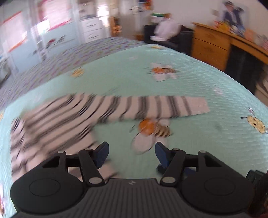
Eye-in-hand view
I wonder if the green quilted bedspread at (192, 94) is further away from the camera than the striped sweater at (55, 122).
Yes
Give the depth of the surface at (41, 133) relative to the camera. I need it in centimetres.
29.0 cm
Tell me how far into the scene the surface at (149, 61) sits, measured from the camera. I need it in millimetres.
613 mm
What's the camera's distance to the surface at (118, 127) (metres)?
0.322 m
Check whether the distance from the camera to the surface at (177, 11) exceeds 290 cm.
No
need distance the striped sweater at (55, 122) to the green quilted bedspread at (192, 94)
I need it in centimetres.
46.2 cm
